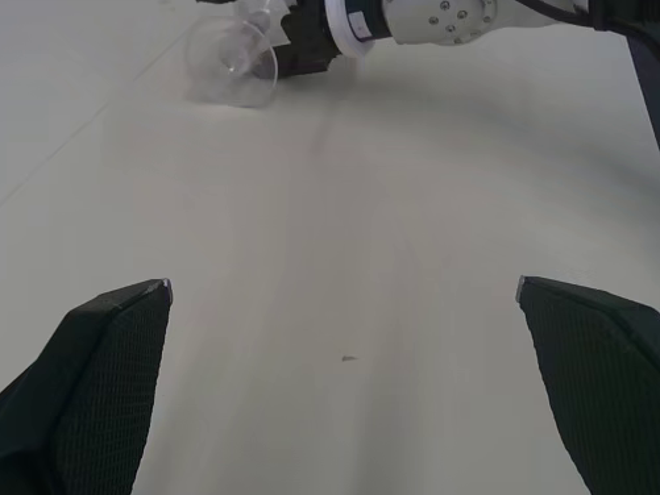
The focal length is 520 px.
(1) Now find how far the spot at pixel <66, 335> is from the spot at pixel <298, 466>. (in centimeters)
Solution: The vector from the spot at pixel <298, 466> to the spot at pixel <66, 335> has a length of 15.8 cm.
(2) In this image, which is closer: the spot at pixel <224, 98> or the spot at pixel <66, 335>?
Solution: Comparing how far the spot at pixel <224, 98> and the spot at pixel <66, 335> are from the camera, the nearer is the spot at pixel <66, 335>.
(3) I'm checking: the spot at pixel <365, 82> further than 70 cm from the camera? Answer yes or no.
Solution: No.
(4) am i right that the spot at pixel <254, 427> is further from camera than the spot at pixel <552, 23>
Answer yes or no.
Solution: No.
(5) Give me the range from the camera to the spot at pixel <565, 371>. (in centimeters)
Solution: The distance from the camera to the spot at pixel <565, 371> is 8.7 cm.
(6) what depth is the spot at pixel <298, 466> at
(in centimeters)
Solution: In this image, the depth of the spot at pixel <298, 466> is roughly 20.7 cm.
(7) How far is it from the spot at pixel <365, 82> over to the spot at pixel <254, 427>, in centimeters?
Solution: The straight-line distance between the spot at pixel <365, 82> and the spot at pixel <254, 427> is 30.0 cm.
